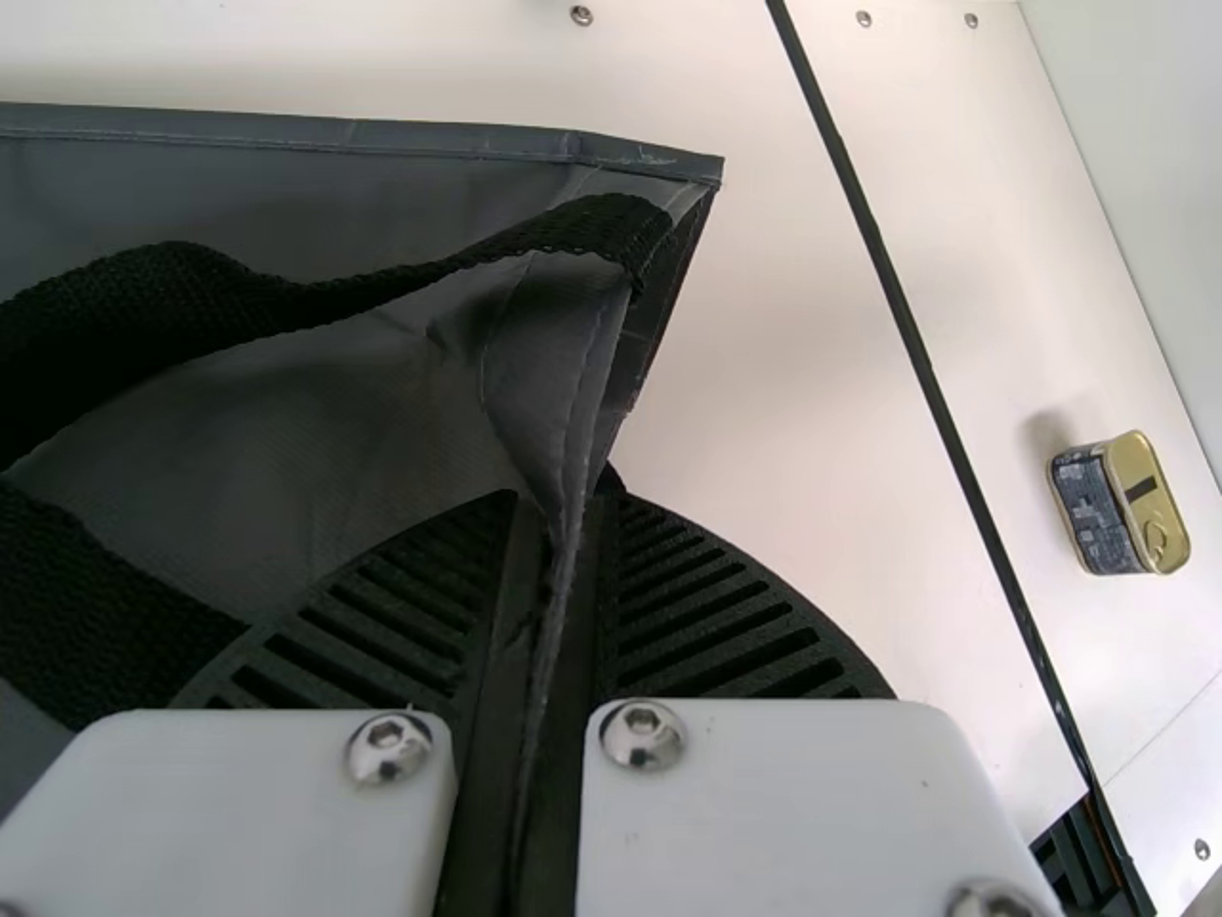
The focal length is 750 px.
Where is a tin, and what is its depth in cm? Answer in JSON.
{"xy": [1121, 516], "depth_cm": 50.5}
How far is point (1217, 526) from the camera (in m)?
0.627
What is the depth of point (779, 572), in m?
0.419
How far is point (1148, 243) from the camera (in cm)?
62.7
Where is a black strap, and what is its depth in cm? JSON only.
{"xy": [142, 297], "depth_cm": 23.5}
